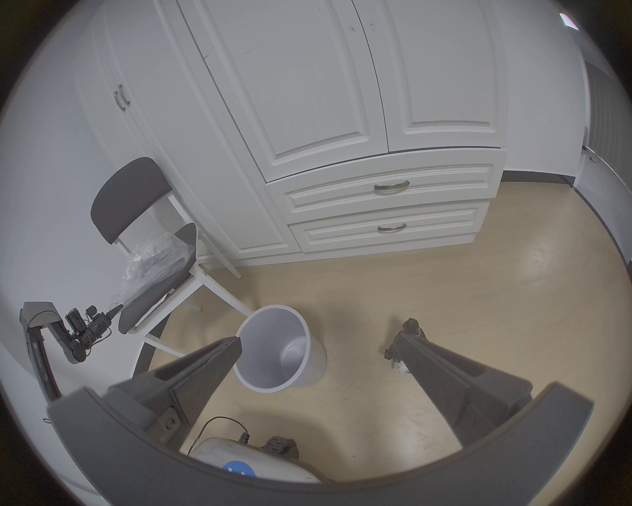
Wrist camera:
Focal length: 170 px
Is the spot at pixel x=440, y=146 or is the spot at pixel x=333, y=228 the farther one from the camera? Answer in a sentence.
Ranking the spot at pixel x=440, y=146 and the spot at pixel x=333, y=228 by depth, the farther comes out as the spot at pixel x=333, y=228.
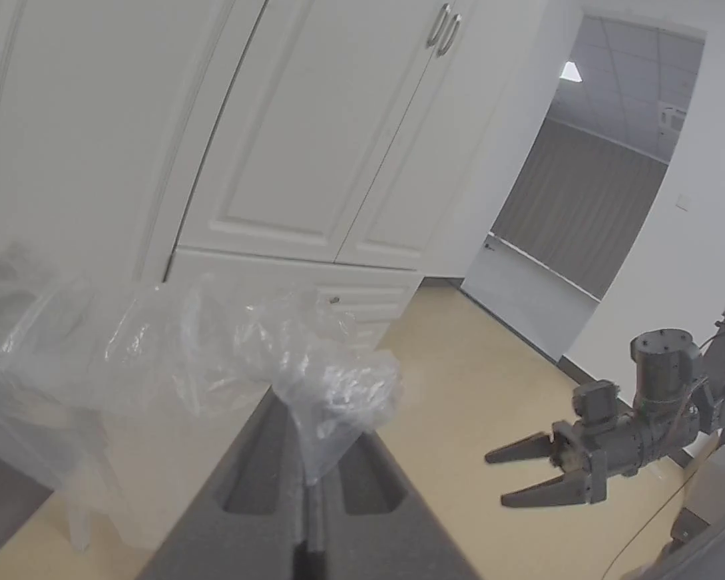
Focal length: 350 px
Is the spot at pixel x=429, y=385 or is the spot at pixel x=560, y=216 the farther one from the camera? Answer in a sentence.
Ranking the spot at pixel x=429, y=385 and the spot at pixel x=560, y=216 by depth, the farther comes out as the spot at pixel x=560, y=216.
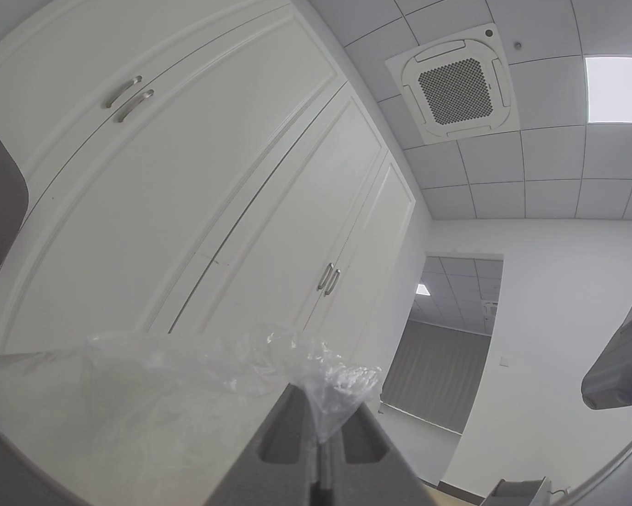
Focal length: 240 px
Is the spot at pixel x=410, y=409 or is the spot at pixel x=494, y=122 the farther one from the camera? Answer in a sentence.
Ranking the spot at pixel x=410, y=409 and the spot at pixel x=494, y=122 by depth, the farther comes out as the spot at pixel x=410, y=409.
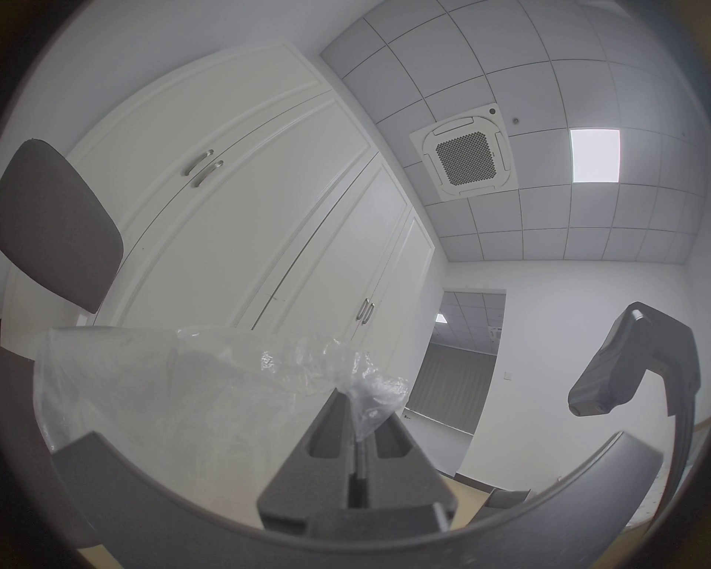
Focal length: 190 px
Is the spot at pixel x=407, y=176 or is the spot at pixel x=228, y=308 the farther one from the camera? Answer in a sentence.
Ranking the spot at pixel x=407, y=176 and the spot at pixel x=228, y=308 by depth, the farther comes out as the spot at pixel x=407, y=176.
